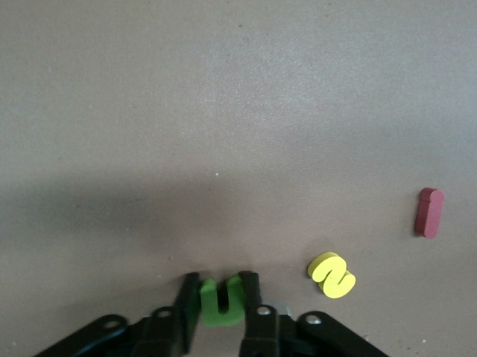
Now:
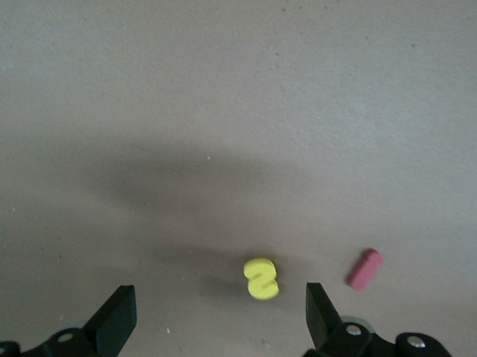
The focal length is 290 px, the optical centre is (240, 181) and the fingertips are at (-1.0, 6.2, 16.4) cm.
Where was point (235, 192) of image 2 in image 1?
[263, 198]
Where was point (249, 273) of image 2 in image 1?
[318, 276]
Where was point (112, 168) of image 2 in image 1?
[112, 238]
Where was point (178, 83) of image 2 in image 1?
[144, 106]
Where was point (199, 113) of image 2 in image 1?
[183, 130]
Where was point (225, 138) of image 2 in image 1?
[226, 145]
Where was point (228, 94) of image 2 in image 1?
[206, 96]
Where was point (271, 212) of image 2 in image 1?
[310, 200]
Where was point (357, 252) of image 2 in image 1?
[413, 199]
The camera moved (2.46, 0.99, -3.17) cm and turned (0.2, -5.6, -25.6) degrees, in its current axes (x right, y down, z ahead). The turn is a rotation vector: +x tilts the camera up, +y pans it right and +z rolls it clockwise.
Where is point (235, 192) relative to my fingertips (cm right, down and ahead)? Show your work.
In image 1: (263, 198)
Lens distortion: small
With the camera's turn undone = (263, 198) rotated by (-0.2, 5.6, 25.6) degrees = (281, 214)
Disparity in x = 281 - 235 = 46 px
Pixels from centre = 281 - 240 = 41 px
Depth = (focal length * move right - pixels from centre * move ahead) / disparity = (290 * 2.46 - 41 * (-3.17)) / 46 = (713.4 - (-129.97)) / 46 = 843.37 / 46 = 18.3 cm
Right of the camera = (x - centre x) * depth / focal length = (235 - 240) * 18.3 / 290 = -0.3 cm
Down from the camera = (y - centre y) * depth / focal length = (192 - 181) * 18.3 / 290 = 0.7 cm
From the fingertips = (right, down, depth) - fingertips = (-0.3, 0.7, 18.3) - (-1.0, 6.2, 16.4) = (0.7, -5.5, 1.9) cm
Between the fingers? no
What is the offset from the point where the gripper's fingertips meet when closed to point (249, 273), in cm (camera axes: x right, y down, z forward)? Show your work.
In image 1: (318, 276)
Lens distortion: small
With the camera's turn undone = (318, 276) rotated by (-0.2, 5.6, 25.6) degrees = (298, 311)
Disparity in x = 298 - 249 = 49 px
Pixels from centre = 298 - 240 = 58 px
Depth = (focal length * move right - pixels from centre * move ahead) / disparity = (290 * 2.46 - 58 * (-3.17)) / 49 = (713.4 - (-183.86)) / 49 = 897.26 / 49 = 18.3 cm
Right of the camera = (x - centre x) * depth / focal length = (249 - 240) * 18.3 / 290 = 0.6 cm
Down from the camera = (y - centre y) * depth / focal length = (273 - 181) * 18.3 / 290 = 5.8 cm
From the fingertips = (right, down, depth) - fingertips = (0.6, 5.8, 18.3) - (-1.0, 6.2, 16.4) = (1.6, -0.4, 1.9) cm
Between the fingers? no
